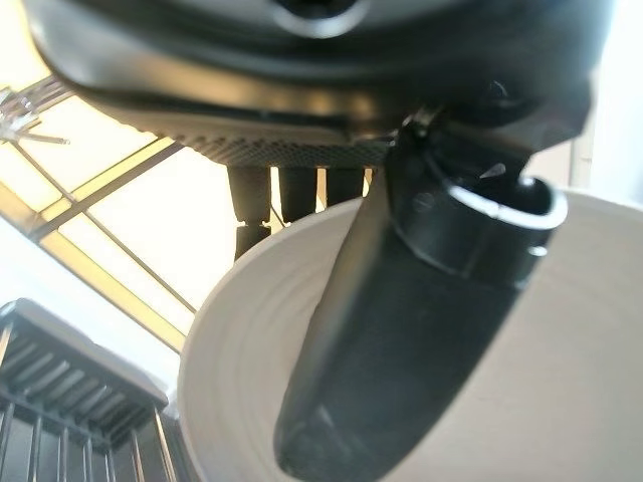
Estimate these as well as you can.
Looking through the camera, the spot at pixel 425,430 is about 71 mm away.
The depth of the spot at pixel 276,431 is 82 mm.
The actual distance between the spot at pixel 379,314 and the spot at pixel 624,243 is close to 115 mm.
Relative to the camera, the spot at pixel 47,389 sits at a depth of 346 mm.
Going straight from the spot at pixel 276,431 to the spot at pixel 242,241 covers 67 mm.
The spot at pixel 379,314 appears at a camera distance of 60 mm.
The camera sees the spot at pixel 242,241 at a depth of 119 mm.
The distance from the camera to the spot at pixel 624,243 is 115 mm.
